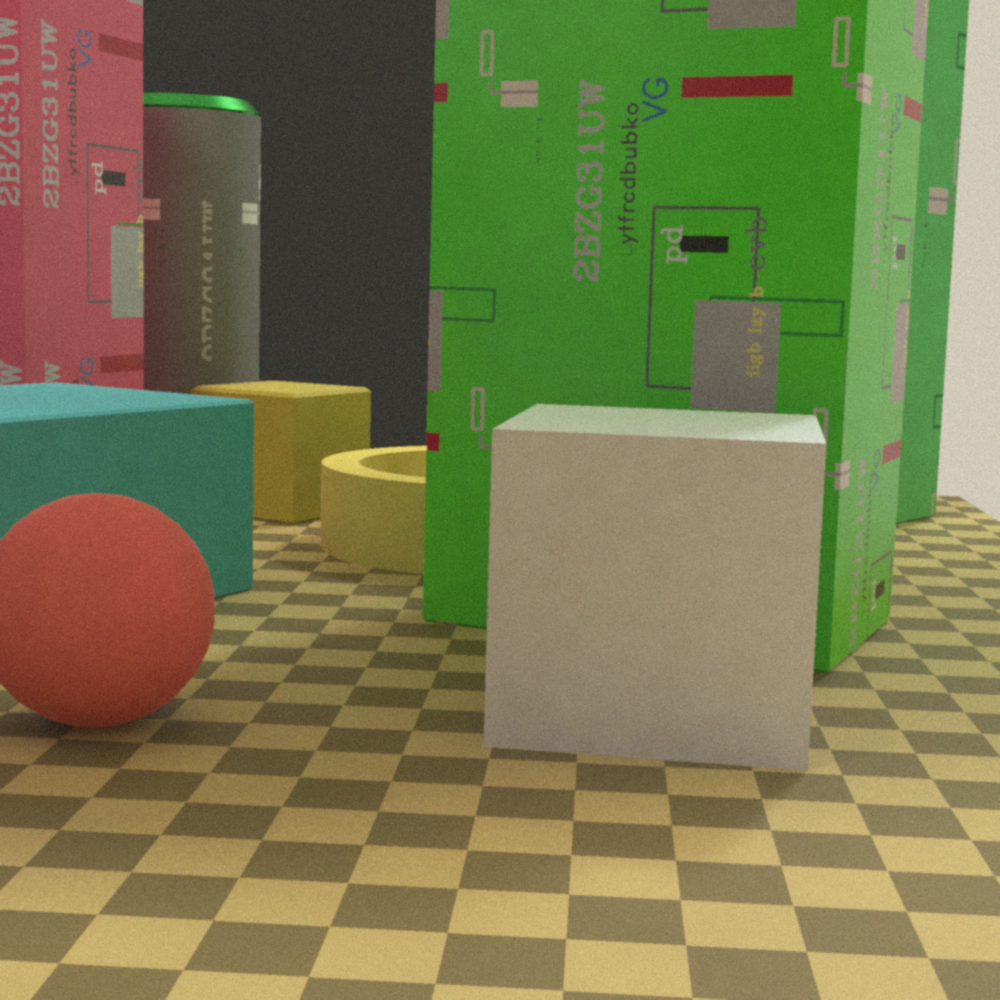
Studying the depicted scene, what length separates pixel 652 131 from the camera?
13.20 inches

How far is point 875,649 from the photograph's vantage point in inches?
14.05

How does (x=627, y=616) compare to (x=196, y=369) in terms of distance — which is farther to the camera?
(x=196, y=369)

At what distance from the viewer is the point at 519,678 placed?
0.897 ft

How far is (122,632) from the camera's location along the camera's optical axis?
26.3cm

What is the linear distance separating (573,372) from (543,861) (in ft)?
0.48

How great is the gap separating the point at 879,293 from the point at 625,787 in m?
0.14

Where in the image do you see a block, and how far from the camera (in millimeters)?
[654,584], 268 millimeters

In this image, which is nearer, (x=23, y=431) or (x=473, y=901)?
(x=473, y=901)

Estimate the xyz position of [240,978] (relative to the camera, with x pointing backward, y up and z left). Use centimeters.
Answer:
(-18.4, -5.4, 2.9)

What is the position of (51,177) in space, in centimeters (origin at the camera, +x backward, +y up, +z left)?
(-45.3, 8.9, 12.4)

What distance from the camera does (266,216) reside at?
952 mm

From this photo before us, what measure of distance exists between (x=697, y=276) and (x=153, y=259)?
26.4 cm

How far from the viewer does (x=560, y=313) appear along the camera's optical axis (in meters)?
0.35

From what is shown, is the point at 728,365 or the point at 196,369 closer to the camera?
the point at 728,365

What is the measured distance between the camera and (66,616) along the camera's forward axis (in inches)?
10.26

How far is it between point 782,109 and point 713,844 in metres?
0.16

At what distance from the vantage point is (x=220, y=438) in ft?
1.26
